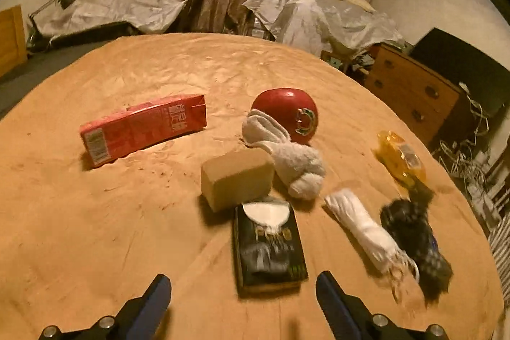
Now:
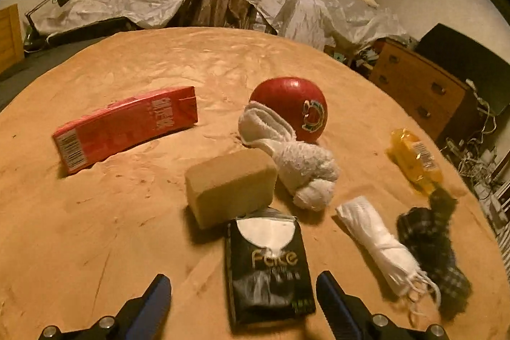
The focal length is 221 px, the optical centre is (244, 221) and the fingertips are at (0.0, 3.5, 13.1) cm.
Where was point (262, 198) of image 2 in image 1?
[262, 187]
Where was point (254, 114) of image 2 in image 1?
[255, 120]
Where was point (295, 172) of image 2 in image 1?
[289, 167]
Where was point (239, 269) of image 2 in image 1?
[245, 243]
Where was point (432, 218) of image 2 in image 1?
[411, 207]
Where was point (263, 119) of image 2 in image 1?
[263, 124]
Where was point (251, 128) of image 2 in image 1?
[253, 131]
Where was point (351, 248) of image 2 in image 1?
[338, 231]
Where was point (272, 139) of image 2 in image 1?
[270, 141]
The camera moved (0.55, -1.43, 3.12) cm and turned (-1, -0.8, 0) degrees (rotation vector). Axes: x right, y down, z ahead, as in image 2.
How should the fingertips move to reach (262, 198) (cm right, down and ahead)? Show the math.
Same point in image 1: (262, 187)
Lens distortion: small
With the camera's turn undone = (262, 187) rotated by (1, 0.8, 0) degrees = (265, 183)
Disparity in y = 183 - 198 = -15 px
Pixels from centre = 183 - 221 = -38 px
Depth = (focal length × move down - pixels from centre × move ahead) / disparity = (221 × (-1.43) - (-38) × 3.12) / (-15) = (-316.03 - (-118.56)) / (-15) = -197.47 / (-15) = 13.2 cm
Right of the camera = (x - centre x) × depth / focal length = (262 - 244) × 13.2 / 221 = 1.1 cm
Down from the camera = (y - centre y) × depth / focal length = (198 - 221) × 13.2 / 221 = -1.4 cm
Offset = (right, down, depth) - fingertips = (1.1, -1.4, 13.2) - (0.0, 3.5, 13.1) = (1.1, -4.9, 0.1) cm
Between the fingers? no
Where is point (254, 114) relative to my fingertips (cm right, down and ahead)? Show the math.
Same point in image 1: (255, 120)
Lens distortion: small
With the camera's turn undone = (255, 120) rotated by (1, 0.8, 0) degrees = (258, 115)
Disparity in x = 258 - 254 = 4 px, too small to triangulate
Depth ≈ 16.9 cm
Right of the camera ≈ 0.8 cm
Down from the camera ≈ -8.8 cm
Offset = (right, down, depth) - fingertips = (0.8, -8.8, 16.9) - (0.0, 3.5, 13.1) = (0.8, -12.3, 3.8) cm
Between the fingers? no
